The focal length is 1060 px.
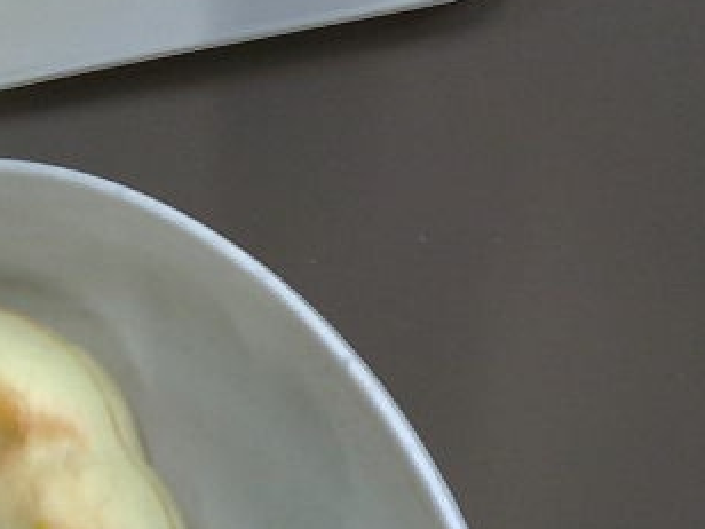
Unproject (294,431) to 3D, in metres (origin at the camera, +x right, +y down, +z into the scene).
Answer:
(-0.009, 0.027, 0.174)

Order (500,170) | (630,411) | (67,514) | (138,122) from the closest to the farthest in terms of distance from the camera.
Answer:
(67,514)
(630,411)
(500,170)
(138,122)

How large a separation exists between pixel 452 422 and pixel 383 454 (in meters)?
0.191

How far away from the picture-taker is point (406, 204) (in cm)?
36.1

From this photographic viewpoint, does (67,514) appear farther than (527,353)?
No

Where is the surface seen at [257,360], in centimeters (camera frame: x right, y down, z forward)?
(-1.5, 1.5, 17.3)

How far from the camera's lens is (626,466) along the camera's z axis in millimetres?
326

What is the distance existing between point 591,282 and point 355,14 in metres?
0.122

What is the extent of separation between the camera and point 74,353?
18.5cm

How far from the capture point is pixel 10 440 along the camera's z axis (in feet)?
0.577

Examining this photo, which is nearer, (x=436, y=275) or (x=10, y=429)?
(x=10, y=429)

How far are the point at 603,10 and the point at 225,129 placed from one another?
144 millimetres

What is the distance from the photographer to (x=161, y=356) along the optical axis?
18.2cm

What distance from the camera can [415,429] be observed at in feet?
1.170

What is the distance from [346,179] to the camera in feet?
1.218

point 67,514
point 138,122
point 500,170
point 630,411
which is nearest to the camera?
point 67,514

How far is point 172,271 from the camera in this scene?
174 mm

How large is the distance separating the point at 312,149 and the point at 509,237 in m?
0.080

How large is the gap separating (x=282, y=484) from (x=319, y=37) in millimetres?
234

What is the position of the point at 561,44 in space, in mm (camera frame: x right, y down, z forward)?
(68, -72, 340)

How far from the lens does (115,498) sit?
175mm

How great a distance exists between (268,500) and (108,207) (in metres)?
0.055

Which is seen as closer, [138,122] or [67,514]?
[67,514]
